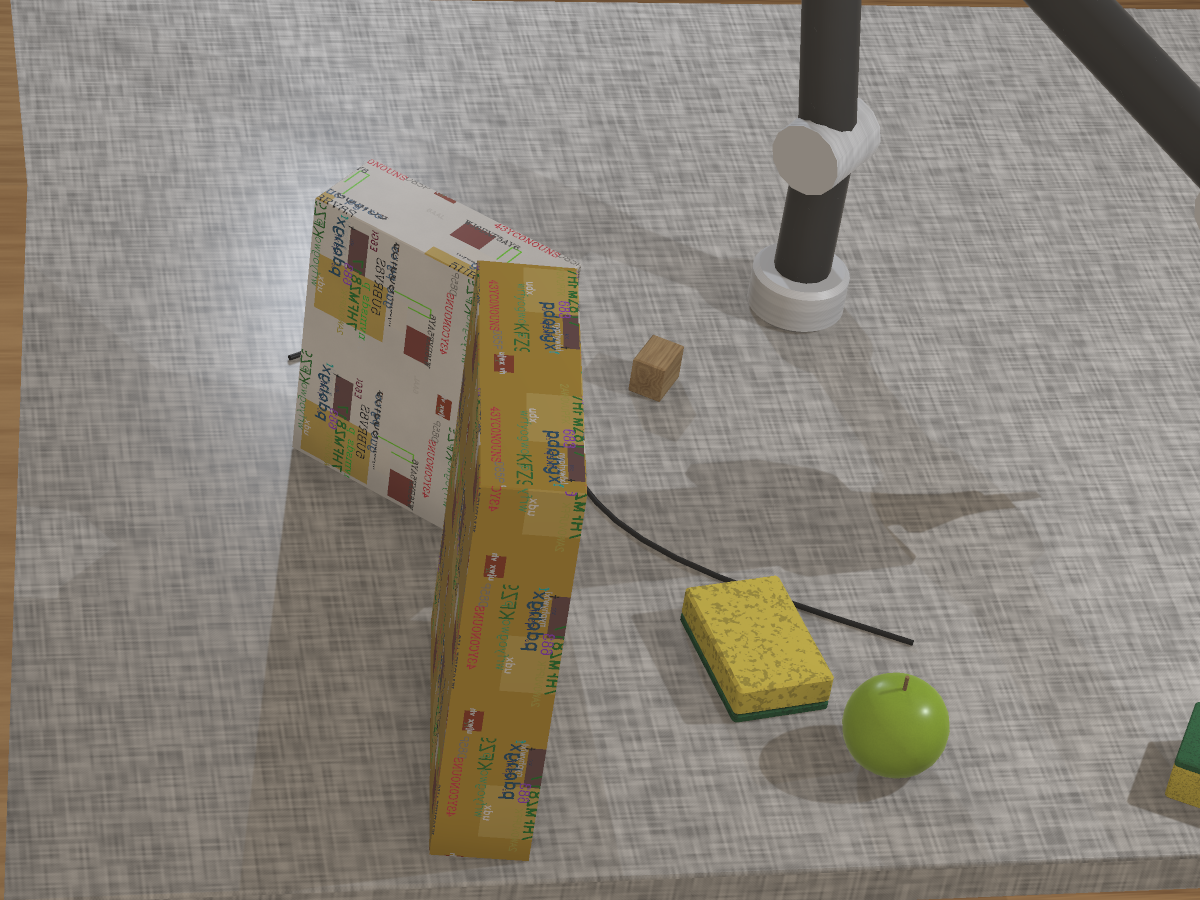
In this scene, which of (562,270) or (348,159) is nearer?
(562,270)

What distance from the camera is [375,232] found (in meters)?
2.252

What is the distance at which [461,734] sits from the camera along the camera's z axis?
81.28 inches

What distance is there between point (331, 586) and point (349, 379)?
0.135 m

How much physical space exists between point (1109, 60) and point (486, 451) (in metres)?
0.472

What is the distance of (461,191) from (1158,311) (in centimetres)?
50.5

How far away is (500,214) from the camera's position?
2622 millimetres

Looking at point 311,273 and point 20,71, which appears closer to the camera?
point 311,273

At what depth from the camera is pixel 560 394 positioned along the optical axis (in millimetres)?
2019

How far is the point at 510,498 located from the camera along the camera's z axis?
1956 millimetres

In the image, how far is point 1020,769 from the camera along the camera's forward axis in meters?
2.243

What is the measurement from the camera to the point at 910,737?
7.168 ft

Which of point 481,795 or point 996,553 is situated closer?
point 481,795

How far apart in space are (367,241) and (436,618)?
23.6cm

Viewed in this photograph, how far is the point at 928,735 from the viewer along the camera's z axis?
2189mm

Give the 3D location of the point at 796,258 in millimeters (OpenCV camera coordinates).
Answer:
(135, -131, 2532)

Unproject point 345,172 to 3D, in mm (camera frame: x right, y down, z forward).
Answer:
(-182, -198, 2638)
